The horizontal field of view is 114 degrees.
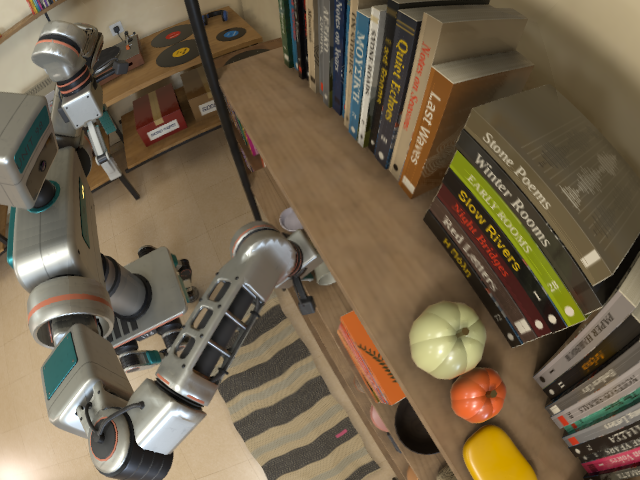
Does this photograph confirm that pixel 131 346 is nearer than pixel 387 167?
No

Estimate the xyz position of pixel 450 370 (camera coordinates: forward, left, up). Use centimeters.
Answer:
(26.4, -12.1, -12.1)

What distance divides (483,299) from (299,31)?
479mm

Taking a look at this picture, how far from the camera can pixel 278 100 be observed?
20.14 inches

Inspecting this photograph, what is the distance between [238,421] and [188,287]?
0.723 meters

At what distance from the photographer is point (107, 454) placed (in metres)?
0.259

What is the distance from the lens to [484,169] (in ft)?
0.856

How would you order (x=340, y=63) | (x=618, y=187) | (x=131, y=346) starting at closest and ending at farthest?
(x=618, y=187) < (x=340, y=63) < (x=131, y=346)

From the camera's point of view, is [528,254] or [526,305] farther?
[526,305]

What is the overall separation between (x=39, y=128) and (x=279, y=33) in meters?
1.457

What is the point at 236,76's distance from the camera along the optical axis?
1.811 feet

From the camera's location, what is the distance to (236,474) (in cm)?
124.1

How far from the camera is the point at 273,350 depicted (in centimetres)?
153.0

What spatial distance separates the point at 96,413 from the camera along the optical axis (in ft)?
1.033

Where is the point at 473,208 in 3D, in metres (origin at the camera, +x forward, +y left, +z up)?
(0.298, -0.155, 0.032)

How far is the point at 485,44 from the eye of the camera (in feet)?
0.861

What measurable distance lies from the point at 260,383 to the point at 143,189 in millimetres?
1528

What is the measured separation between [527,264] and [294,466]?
1.491m

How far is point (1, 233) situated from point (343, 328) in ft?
8.449

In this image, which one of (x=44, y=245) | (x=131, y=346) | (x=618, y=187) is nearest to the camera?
(x=618, y=187)

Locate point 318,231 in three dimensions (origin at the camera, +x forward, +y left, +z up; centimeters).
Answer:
(39.5, 0.2, 1.0)

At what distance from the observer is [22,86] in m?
1.300

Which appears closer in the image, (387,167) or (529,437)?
(529,437)
